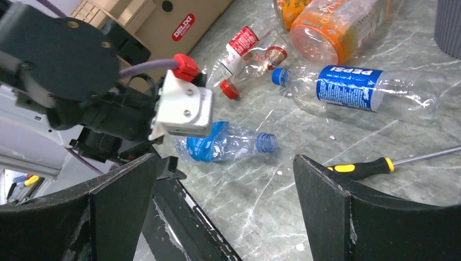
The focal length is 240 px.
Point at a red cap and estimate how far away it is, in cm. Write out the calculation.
Pixel: (229, 89)
Edges: (221, 82), (236, 97)
Span in pixels = √((236 - 221)² + (97 - 82)²) = 21 px
Real span ≈ 4.1 cm
Depth = focal length × real span / span in pixels = 240 × 4.1 / 21 = 46.9 cm
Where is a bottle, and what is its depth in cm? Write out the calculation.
Pixel: (232, 142)
Edges: (223, 121), (226, 160)
Span in pixels = √((226 - 223)² + (160 - 121)²) = 39 px
Real span ≈ 7.0 cm
Depth = focal length × real span / span in pixels = 240 × 7.0 / 39 = 43.1 cm
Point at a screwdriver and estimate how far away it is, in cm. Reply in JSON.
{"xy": [359, 171], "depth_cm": 29.1}
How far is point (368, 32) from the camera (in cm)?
35.9
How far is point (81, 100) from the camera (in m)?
0.156
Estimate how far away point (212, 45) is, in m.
0.599
